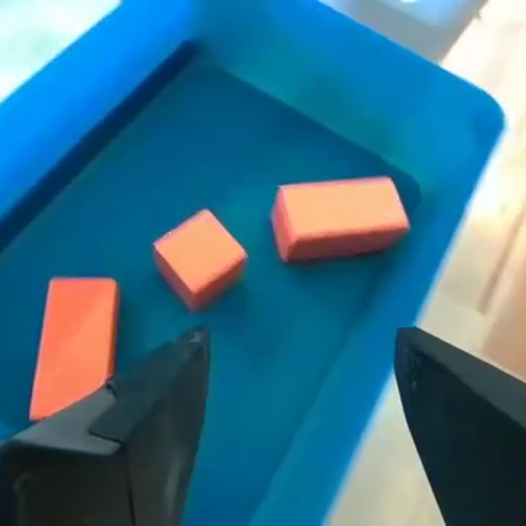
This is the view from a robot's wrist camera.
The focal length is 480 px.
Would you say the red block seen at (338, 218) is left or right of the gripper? Right.
